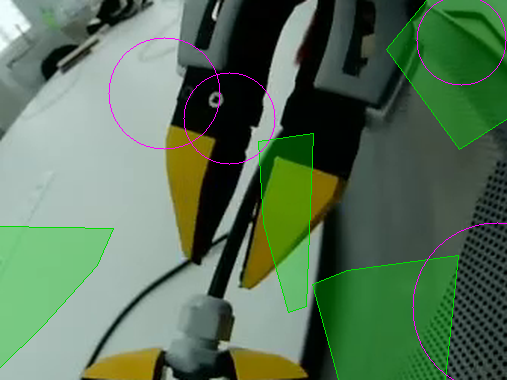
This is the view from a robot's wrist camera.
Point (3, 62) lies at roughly 2.44 m from the camera.
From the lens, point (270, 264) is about 0.10 m away.
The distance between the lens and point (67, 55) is 1.28 m.
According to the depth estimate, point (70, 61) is 1.14 m from the camera.
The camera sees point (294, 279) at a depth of 0.32 m.
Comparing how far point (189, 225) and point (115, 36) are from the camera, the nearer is point (189, 225).
